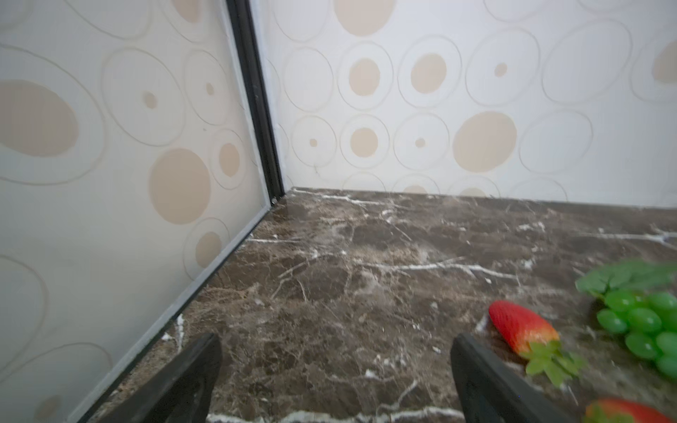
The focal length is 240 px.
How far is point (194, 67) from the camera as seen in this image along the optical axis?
0.365m

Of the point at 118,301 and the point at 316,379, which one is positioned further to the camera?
the point at 118,301

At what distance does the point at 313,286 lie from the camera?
12.11 inches

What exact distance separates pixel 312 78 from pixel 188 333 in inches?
17.43

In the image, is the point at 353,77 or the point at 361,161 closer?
the point at 353,77

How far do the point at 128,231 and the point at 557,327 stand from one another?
1.609ft

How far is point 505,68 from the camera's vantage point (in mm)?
389

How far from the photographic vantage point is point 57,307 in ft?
0.757

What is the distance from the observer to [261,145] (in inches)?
20.77

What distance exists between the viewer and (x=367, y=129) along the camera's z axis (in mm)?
487

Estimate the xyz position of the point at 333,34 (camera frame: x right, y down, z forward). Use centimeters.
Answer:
(-0.4, -30.0, 42.9)

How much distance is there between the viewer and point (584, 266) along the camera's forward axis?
30.5 centimetres

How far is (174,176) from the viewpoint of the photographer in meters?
0.344

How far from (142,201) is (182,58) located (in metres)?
0.203

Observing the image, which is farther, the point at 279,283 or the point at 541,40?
the point at 541,40

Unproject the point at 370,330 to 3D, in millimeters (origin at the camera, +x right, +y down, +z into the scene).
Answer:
(37, 119, 252)

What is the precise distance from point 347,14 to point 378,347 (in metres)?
0.481
